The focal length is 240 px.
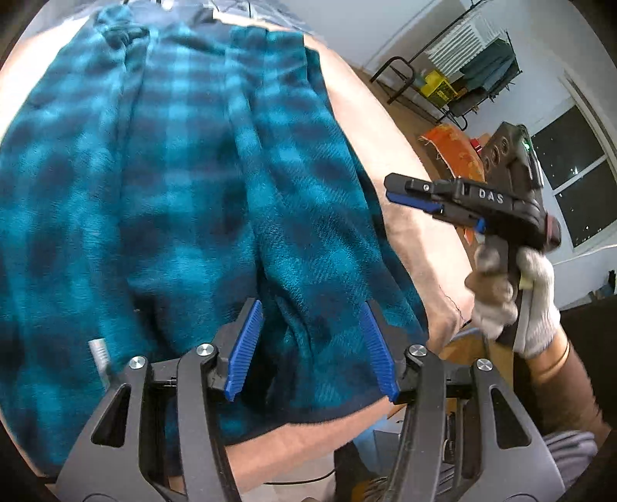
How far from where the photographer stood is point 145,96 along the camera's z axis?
148 mm

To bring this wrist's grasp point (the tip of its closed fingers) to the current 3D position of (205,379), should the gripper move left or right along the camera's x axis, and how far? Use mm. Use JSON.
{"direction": "left", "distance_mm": 33}

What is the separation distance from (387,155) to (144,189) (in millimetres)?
350

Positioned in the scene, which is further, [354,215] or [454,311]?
[454,311]

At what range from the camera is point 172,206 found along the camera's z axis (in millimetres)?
132

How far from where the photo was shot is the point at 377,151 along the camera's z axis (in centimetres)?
34.1

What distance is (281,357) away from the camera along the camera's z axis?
0.425ft

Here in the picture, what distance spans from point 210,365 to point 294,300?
0.255 feet

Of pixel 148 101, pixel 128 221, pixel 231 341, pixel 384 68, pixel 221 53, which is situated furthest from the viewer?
pixel 384 68

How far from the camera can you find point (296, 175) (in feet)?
0.61

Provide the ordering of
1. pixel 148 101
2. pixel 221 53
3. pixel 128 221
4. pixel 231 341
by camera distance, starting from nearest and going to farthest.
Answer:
1. pixel 231 341
2. pixel 128 221
3. pixel 148 101
4. pixel 221 53

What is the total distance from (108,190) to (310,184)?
0.15 meters

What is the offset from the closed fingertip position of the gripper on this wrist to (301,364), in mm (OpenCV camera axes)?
(-4, 37, 0)

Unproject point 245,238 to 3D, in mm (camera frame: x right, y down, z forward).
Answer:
(-42, -4, 152)

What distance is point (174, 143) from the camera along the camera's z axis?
149 millimetres

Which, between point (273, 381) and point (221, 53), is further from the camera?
point (221, 53)

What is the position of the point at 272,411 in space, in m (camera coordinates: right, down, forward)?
(-0.021, 0.098, 0.114)

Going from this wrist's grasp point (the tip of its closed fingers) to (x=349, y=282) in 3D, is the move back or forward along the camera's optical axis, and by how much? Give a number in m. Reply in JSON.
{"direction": "forward", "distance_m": 0.033}

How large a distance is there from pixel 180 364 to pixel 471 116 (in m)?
3.72

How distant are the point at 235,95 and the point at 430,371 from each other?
0.856ft

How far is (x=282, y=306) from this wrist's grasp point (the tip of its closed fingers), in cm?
2.1

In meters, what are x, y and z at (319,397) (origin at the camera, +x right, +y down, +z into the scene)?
(0.006, 0.092, 0.123)

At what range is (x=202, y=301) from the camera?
0.395 ft

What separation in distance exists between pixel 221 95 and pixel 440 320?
13.71 inches

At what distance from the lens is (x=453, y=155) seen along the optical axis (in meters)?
1.48

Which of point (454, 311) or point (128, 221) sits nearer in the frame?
point (128, 221)

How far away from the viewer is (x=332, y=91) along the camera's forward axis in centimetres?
38.8
